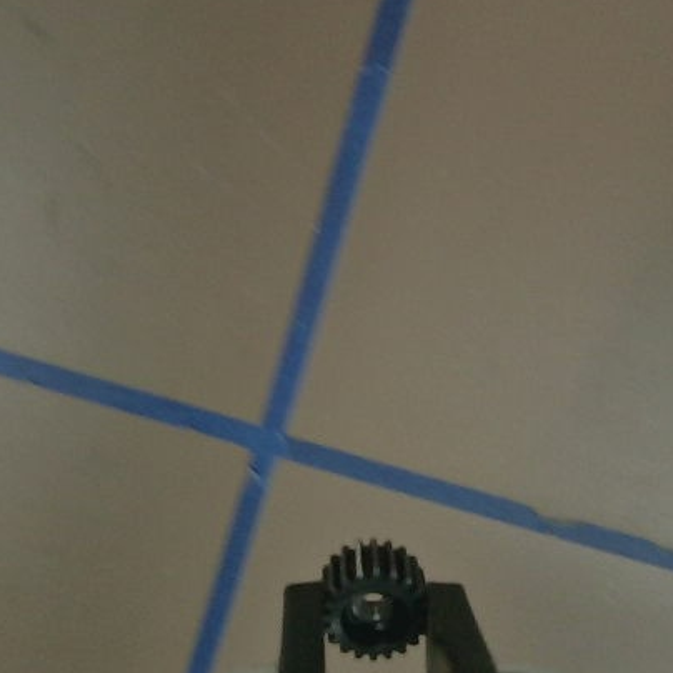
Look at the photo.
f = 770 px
Ignore everything else; how wide is the gear? (in mm)
20 mm
For this image, determine the depth of the gear.
[a] 263 mm [b] 153 mm [c] 89 mm
[b]
